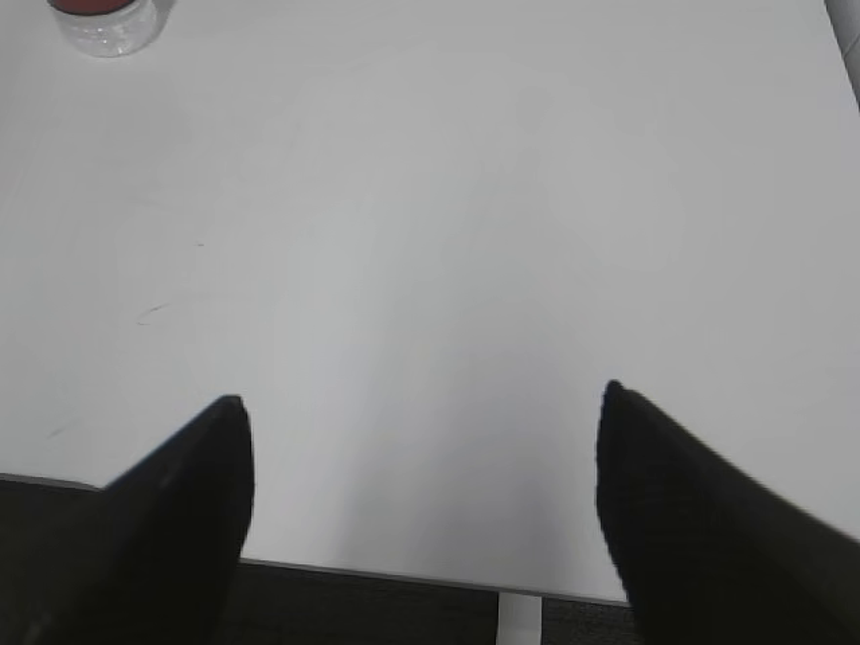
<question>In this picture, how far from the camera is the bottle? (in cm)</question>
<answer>41.4 centimeters</answer>
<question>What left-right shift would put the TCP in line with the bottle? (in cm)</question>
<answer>19.3 centimeters left</answer>
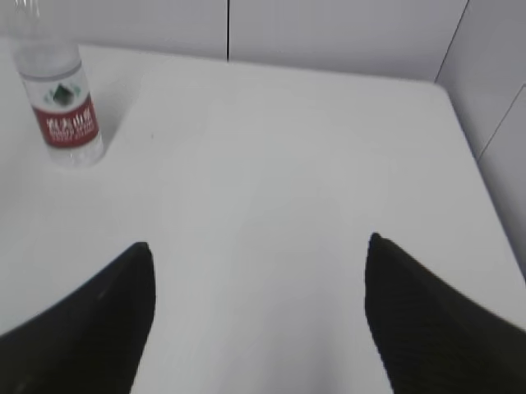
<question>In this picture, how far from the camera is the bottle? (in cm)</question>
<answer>39.6 centimeters</answer>
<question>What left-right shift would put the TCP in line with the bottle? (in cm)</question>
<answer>20.1 centimeters left</answer>
